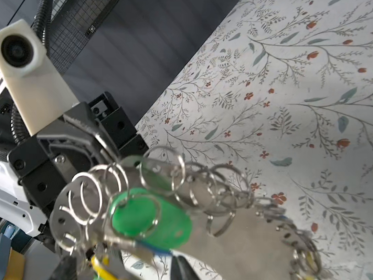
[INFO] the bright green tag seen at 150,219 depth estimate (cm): 10.1
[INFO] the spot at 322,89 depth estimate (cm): 39.2
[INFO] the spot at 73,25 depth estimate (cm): 53.2
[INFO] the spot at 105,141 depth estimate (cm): 11.0
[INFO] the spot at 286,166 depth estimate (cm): 36.0
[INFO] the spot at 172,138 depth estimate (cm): 55.2
